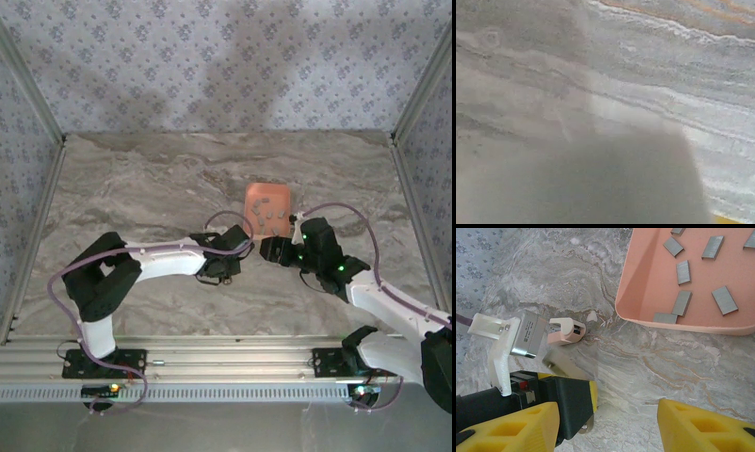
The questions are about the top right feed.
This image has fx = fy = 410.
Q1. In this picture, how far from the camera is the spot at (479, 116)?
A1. 9.0 cm

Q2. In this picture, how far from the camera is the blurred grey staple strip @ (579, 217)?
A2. 6.9 cm

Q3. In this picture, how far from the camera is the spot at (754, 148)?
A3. 11.2 cm

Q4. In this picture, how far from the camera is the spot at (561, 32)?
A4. 9.1 cm

